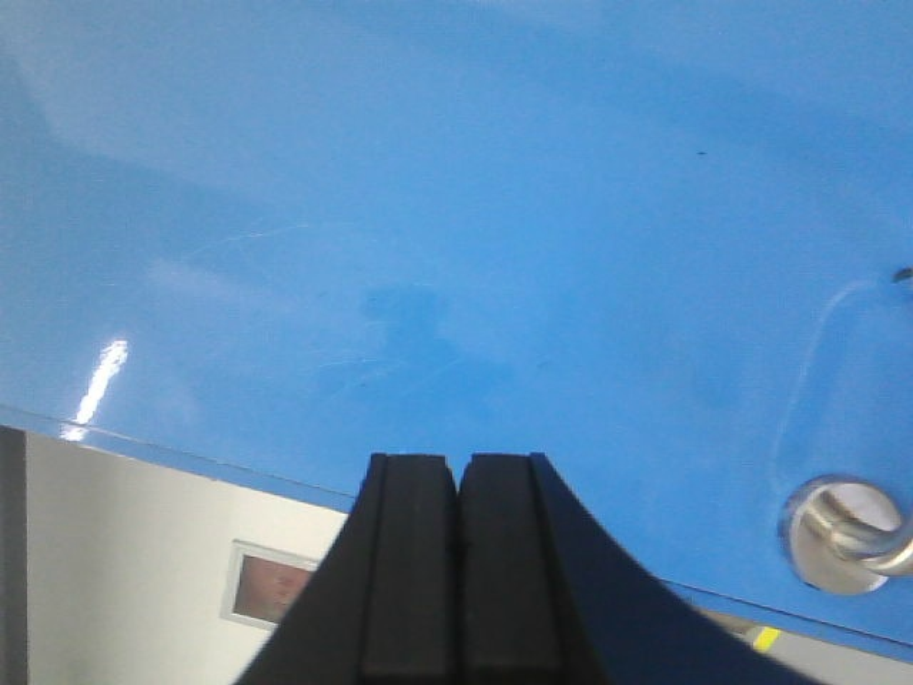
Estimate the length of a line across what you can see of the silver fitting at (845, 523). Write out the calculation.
Actual size ≈ 4.5 cm
Edges: (845, 477), (845, 595)
Size in the image = 595 - 477 = 118 px
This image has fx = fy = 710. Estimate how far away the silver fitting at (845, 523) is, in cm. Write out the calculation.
Distance from the camera = focal length * actual size / size in the image = 710 * 4.5 / 118 = 27.1 cm
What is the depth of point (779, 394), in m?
0.27
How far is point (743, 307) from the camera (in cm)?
26.9
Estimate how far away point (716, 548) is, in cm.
27.8
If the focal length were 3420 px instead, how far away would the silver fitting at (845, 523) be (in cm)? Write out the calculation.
Distance from the camera = focal length * actual size / size in the image = 3420 * 4.5 / 118 = 130.4 cm
